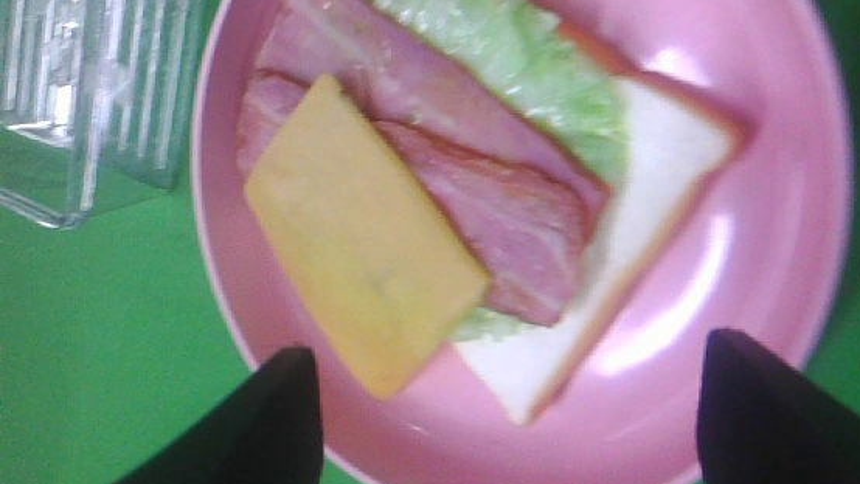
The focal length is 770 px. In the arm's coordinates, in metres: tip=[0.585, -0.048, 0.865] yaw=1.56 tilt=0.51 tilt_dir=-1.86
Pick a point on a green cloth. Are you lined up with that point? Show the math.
Green cloth: at (118, 352)
Going straight down, the gripper lands at: (669, 231)
Error right in the image ≈ -0.248 m
Error up in the image ≈ -0.094 m
Image right, in the arm's axes = (cos(yaw), sin(yaw)) = (cos(1.56), sin(1.56)) = (0.011, 1.000)
Image up, in the arm's axes = (-sin(yaw), cos(yaw)) = (-1.000, 0.011)
Move = error right × image right + error up × image up = -0.248 × (0.011, 1.000) + (-0.094) × (-1.000, 0.011) = (0.091, -0.249) m
New position = tip + move = (0.585, -0.048) + (0.091, -0.249) = (0.676, -0.297) m
Length of the move = √(0.091² + (-0.249)²) = 0.265 m
Lined up (within 0.02 m)? 0.265 ≥ 0.02, so no
